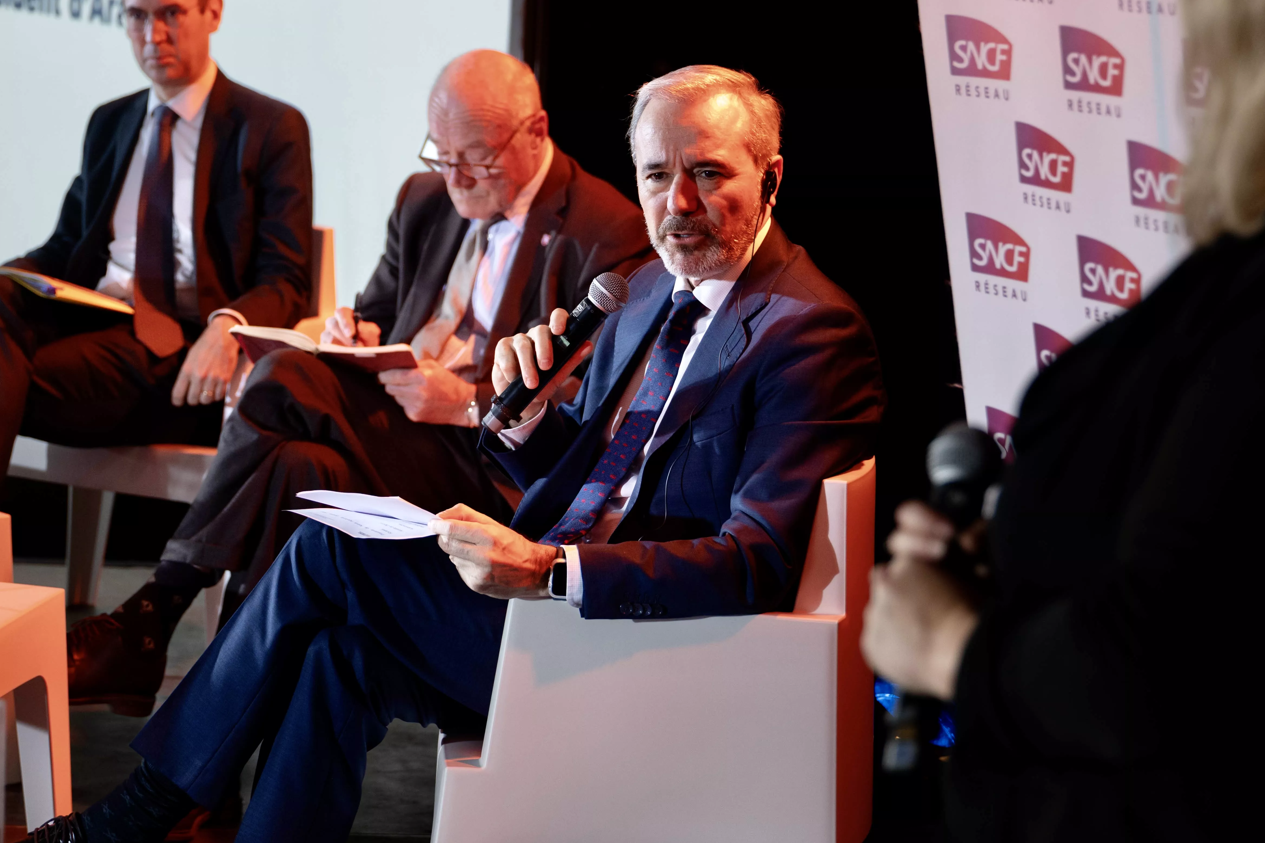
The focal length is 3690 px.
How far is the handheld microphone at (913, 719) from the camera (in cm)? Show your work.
Edge pixels: (968, 423), (915, 768)
True size across the line of sight ≈ 26.0 cm
Apparent size = sqrt((968 - 915)^2 + (768 - 423)^2) = 349 px
Distance from the camera = focal length * true size / apparent size = 3690 * 26.0 / 349 = 274.9 cm
